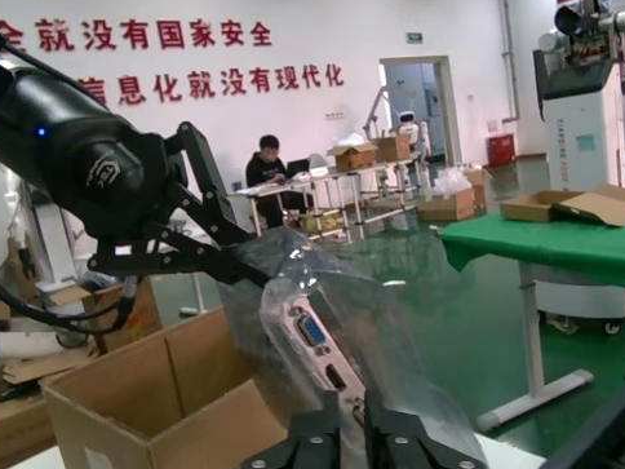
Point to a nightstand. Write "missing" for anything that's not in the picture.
missing

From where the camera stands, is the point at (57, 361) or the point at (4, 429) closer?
The point at (4, 429) is closer to the camera.

